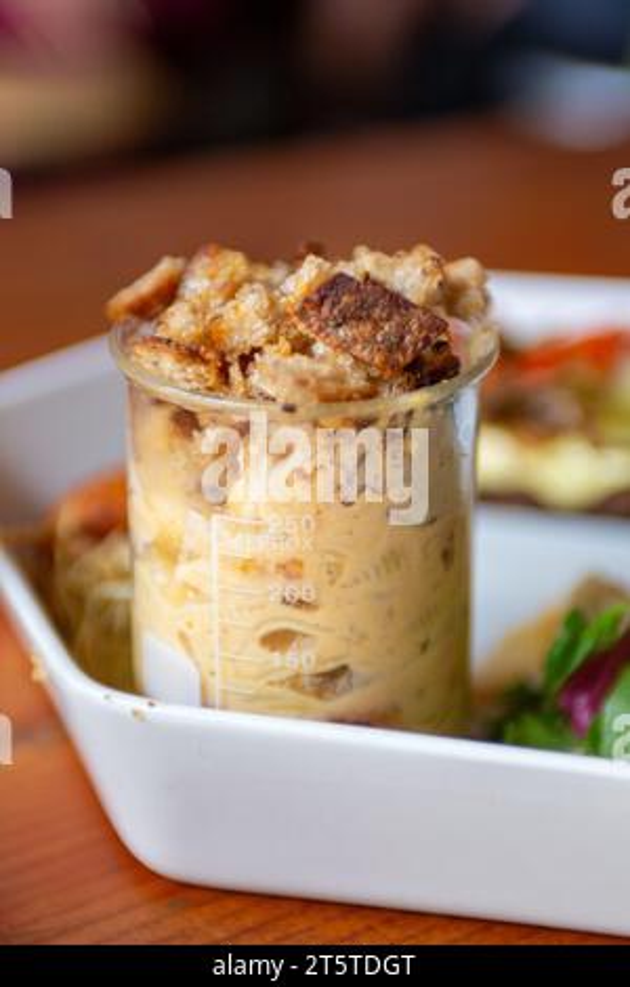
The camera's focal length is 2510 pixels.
**What's the camera's distance to the measuring glass near [303, 551]? In cm, please. Round it. Format: JSON**
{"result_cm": 51}

**Give me the direct distance from the point at [534, 574] to the point at [423, 517]. In cm, please. Round it. Format: JSON**
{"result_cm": 14}

**Estimate how far the toasted bread crouton near [372, 324] lies from the measuring glass near [303, 551] in the physical scene. In cm, please. Round it. Format: JSON**
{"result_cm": 5}

**How far away from the viewer does the toasted bread crouton near [372, 324] sit? In cm, please. Round it. Format: JSON**
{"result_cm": 50}

**In terms of depth, which comes first from the camera: the point at [372, 358] or the point at [534, 574]? Format: JSON**
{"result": "point at [372, 358]"}

**Let me know the depth of the point at [423, 517]. In cm, please. Round it. Format: JSON**
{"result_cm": 52}

**I want to know how far the point at [372, 358] is from the point at [154, 295]. In cm, please. Round it. Format: JSON**
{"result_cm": 6}

**distance from camera to the point at [154, 295]? In cm, please. Round it. Format: JSON**
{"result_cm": 54}

